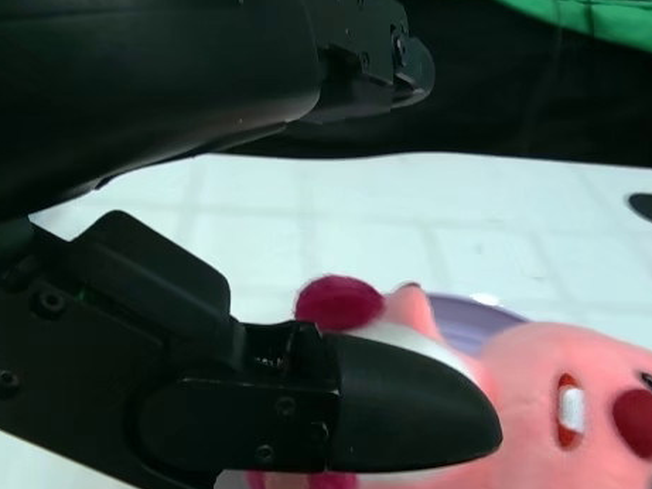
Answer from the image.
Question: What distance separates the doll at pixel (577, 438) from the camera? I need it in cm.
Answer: about 17.4 centimeters

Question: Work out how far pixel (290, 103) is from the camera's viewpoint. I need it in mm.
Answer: about 86 millimeters

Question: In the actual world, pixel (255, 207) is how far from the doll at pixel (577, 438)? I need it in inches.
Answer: about 12.2 inches

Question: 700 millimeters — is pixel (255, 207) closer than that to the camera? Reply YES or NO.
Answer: YES

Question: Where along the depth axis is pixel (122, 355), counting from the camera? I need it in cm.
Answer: about 8.5 centimeters

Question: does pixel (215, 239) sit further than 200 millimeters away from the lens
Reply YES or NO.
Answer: YES

